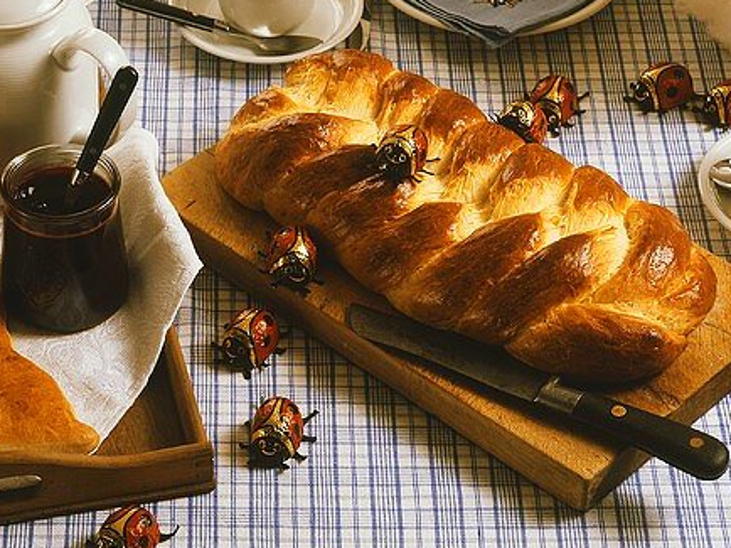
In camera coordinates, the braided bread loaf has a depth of five feet.
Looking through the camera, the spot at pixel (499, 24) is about six feet away.
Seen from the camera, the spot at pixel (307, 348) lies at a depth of five feet.
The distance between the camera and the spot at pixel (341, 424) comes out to five feet.
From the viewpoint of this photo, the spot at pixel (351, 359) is five feet away.
